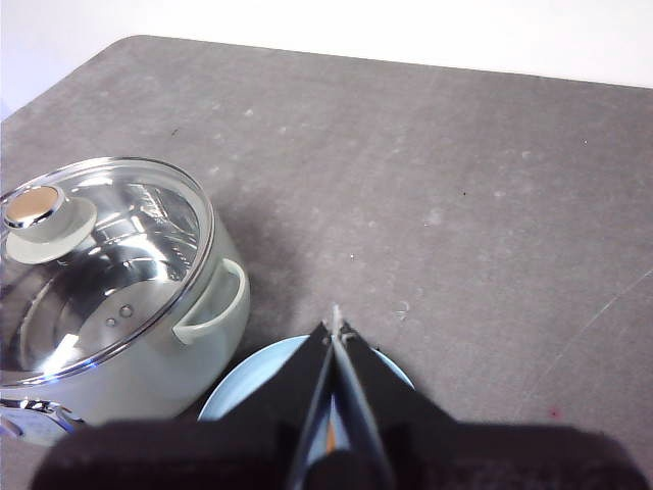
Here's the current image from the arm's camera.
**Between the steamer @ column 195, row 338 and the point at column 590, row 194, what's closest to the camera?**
the steamer @ column 195, row 338

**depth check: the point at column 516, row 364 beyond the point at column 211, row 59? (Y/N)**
N

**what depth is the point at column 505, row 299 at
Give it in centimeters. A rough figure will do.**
about 46 centimeters

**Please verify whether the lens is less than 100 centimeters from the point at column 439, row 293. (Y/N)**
Y

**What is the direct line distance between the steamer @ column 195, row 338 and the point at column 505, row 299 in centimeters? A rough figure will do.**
about 30 centimeters

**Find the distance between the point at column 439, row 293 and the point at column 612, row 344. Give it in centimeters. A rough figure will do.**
about 16 centimeters

